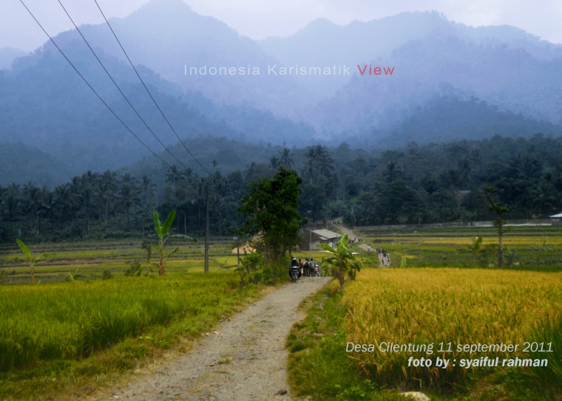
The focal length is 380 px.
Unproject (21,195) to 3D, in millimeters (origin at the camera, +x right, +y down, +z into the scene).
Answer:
(-53603, -1071, 79062)

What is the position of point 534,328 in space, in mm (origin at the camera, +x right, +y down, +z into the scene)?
(2904, 1467, 4383)

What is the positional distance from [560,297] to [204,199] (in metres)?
73.5

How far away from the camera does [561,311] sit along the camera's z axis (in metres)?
5.37

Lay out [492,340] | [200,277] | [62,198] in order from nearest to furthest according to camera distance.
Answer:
[492,340], [200,277], [62,198]

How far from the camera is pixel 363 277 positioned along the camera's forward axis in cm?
1580

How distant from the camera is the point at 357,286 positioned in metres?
11.4

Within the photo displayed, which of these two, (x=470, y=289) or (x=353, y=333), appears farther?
(x=470, y=289)

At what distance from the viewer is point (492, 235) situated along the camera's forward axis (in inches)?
1858

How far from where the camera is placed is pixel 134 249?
5344 cm

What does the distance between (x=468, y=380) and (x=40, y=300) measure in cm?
885

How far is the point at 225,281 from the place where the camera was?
14.8 meters

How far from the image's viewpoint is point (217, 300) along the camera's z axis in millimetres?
11266

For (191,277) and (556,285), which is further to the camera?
(191,277)

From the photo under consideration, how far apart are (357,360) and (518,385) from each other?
170cm

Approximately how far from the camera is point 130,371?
566 cm

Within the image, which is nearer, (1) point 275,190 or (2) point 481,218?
(1) point 275,190

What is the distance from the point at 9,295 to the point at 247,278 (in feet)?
24.8

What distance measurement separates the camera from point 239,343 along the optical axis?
24.4ft

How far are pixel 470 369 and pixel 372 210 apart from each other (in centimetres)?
6832

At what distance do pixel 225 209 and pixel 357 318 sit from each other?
235 feet

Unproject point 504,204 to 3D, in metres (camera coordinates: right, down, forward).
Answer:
(36.75, 0.73, 62.81)

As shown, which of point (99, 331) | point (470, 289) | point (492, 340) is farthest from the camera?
point (470, 289)
